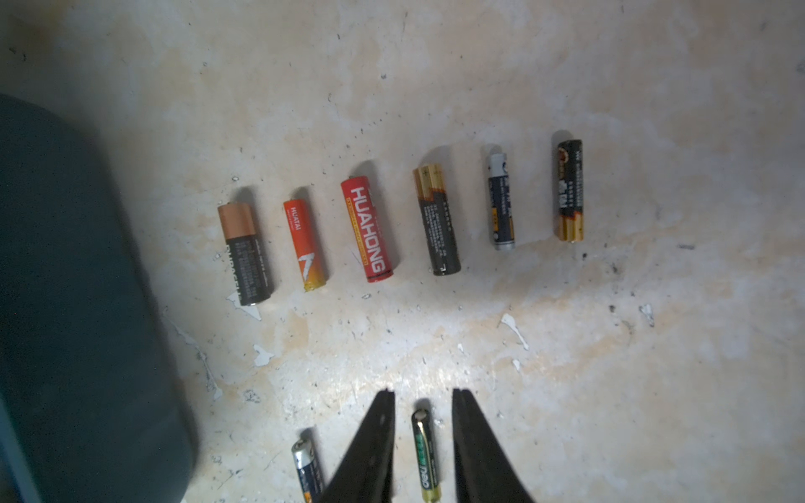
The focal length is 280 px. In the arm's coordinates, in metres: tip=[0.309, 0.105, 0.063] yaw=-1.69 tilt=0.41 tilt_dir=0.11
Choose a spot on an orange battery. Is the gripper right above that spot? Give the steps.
Orange battery: at (304, 243)
Going straight down, the gripper lands at: (430, 344)
Offset right in the image ≈ -0.062 m
Offset up in the image ≈ 0.049 m
Image right, in the arm's axes = (cos(yaw), sin(yaw)) = (cos(-1.69), sin(-1.69)) = (-0.119, -0.993)
Image up, in the arm's axes = (-sin(yaw), cos(yaw)) = (0.993, -0.119)
Move = offset right * image right + offset up * image up = -0.062 * (-0.119, -0.993) + 0.049 * (0.993, -0.119) = (0.056, 0.056) m
New position = tip + move = (0.309, 0.105) + (0.056, 0.056) = (0.365, 0.161) m
Length of the move = sqrt(0.056^2 + 0.056^2) = 0.079 m
Lined up (within 0.02 m)? 0.079 >= 0.02, so no
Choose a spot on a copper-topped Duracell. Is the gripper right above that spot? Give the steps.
Copper-topped Duracell: at (246, 255)
Going straight down, the gripper lands at: (430, 344)
Offset right in the image ≈ -0.091 m
Offset up in the image ≈ 0.045 m
Image right, in the arm's axes = (cos(yaw), sin(yaw)) = (cos(-1.69), sin(-1.69)) = (-0.119, -0.993)
Image up, in the arm's axes = (-sin(yaw), cos(yaw)) = (0.993, -0.119)
Move = offset right * image right + offset up * image up = -0.091 * (-0.119, -0.993) + 0.045 * (0.993, -0.119) = (0.056, 0.085) m
New position = tip + move = (0.309, 0.105) + (0.056, 0.085) = (0.365, 0.190) m
Length of the move = sqrt(0.056^2 + 0.085^2) = 0.102 m
Lined up (within 0.02 m)? 0.102 >= 0.02, so no
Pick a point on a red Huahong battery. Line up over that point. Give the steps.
Red Huahong battery: at (368, 229)
Going straight down, the gripper lands at: (430, 344)
Offset right in the image ≈ -0.029 m
Offset up in the image ≈ 0.056 m
Image right, in the arm's axes = (cos(yaw), sin(yaw)) = (cos(-1.69), sin(-1.69)) = (-0.119, -0.993)
Image up, in the arm's axes = (-sin(yaw), cos(yaw)) = (0.993, -0.119)
Move = offset right * image right + offset up * image up = -0.029 * (-0.119, -0.993) + 0.056 * (0.993, -0.119) = (0.059, 0.022) m
New position = tip + move = (0.309, 0.105) + (0.059, 0.022) = (0.368, 0.127) m
Length of the move = sqrt(0.059^2 + 0.022^2) = 0.063 m
Lined up to begin with (within 0.02 m)? 0.063 >= 0.02, so no
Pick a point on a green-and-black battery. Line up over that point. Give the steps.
Green-and-black battery: at (424, 453)
Going straight down, the gripper lands at: (430, 344)
Offset right in the image ≈ -0.002 m
Offset up in the image ≈ -0.052 m
Image right, in the arm's axes = (cos(yaw), sin(yaw)) = (cos(-1.69), sin(-1.69)) = (-0.119, -0.993)
Image up, in the arm's axes = (-sin(yaw), cos(yaw)) = (0.993, -0.119)
Move = offset right * image right + offset up * image up = -0.002 * (-0.119, -0.993) + (-0.052) * (0.993, -0.119) = (-0.051, 0.008) m
New position = tip + move = (0.309, 0.105) + (-0.051, 0.008) = (0.258, 0.113) m
Length of the move = sqrt((-0.051)^2 + 0.008^2) = 0.052 m
Lined up to begin with (within 0.02 m)? 0.052 >= 0.02, so no
